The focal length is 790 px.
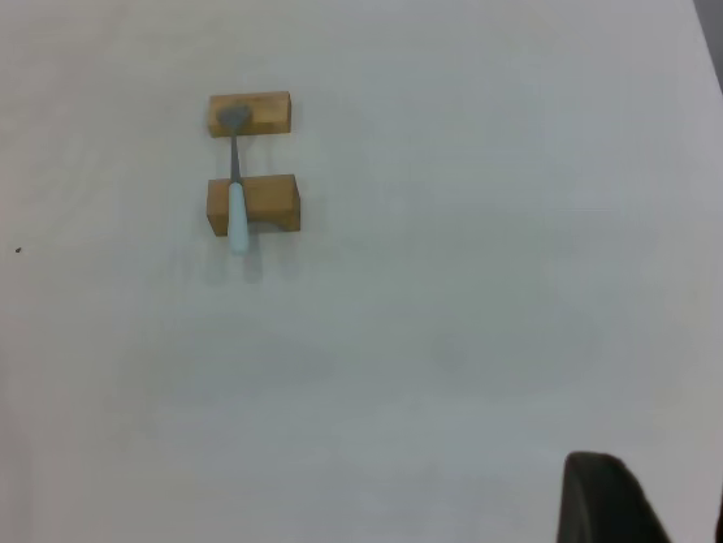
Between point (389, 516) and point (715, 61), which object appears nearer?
point (389, 516)

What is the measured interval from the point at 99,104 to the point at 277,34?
0.507 feet

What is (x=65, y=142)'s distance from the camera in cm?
61.6

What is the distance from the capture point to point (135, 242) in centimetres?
56.7

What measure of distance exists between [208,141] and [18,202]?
0.146 meters

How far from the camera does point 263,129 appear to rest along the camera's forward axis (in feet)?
1.994

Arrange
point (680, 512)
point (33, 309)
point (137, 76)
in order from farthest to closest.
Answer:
point (137, 76) → point (33, 309) → point (680, 512)

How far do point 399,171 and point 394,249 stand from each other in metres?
0.067

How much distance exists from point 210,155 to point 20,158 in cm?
14.6

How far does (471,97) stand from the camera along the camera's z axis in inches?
24.23

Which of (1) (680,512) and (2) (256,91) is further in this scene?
(2) (256,91)

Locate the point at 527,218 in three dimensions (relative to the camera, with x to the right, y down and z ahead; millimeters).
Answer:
(116, -37, 557)

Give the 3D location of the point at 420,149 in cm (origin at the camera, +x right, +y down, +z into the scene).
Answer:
(4.4, -9.1, 59.3)

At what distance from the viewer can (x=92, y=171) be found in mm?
601

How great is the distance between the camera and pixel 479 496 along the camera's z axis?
0.463m

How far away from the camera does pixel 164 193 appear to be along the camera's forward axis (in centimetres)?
58.7

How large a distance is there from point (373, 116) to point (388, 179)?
0.198 feet

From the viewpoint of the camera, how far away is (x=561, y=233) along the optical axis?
549 millimetres

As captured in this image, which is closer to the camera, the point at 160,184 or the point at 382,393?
the point at 382,393

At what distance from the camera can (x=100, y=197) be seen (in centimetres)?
58.9

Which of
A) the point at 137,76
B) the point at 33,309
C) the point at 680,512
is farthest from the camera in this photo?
the point at 137,76

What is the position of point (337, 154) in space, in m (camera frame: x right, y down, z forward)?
(-0.018, -0.088, 0.596)

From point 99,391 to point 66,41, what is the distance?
322 mm
